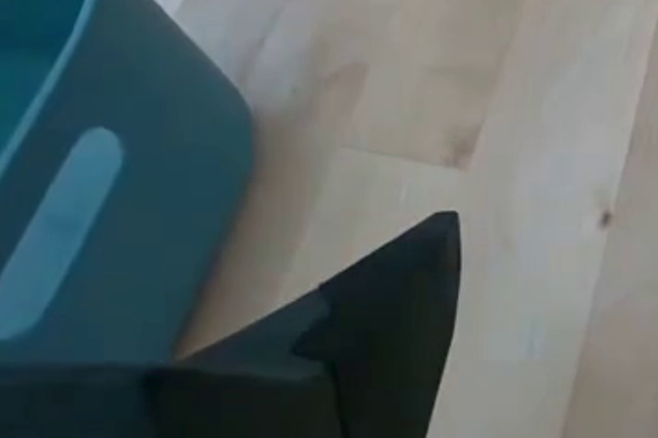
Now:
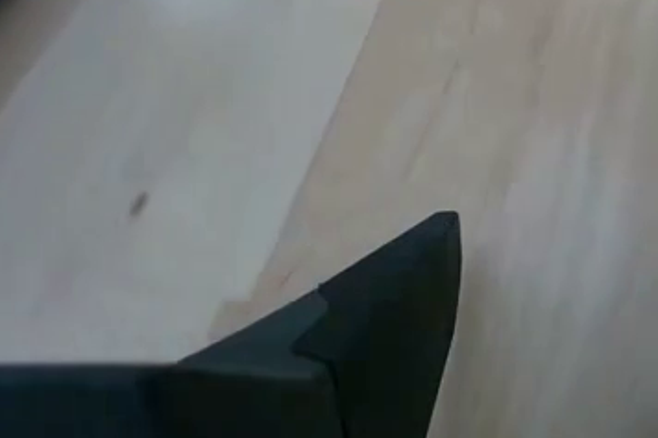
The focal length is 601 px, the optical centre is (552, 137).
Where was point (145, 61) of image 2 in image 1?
hidden
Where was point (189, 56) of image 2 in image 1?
hidden
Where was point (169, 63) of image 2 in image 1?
hidden
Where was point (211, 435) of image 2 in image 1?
on the gripper
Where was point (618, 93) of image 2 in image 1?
out of view
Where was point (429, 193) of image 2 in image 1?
out of view
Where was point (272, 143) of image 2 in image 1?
[518, 419]
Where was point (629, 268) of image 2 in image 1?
out of view
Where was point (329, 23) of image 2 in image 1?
[554, 282]
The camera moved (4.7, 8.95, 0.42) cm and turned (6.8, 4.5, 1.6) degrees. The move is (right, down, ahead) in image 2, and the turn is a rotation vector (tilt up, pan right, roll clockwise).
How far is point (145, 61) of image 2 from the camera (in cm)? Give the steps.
Same point in image 1: hidden, so can't triangulate
Estimated depth ~ 15.7 cm
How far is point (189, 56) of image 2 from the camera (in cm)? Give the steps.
Same point in image 1: hidden, so can't triangulate
Estimated depth ~ 15.6 cm
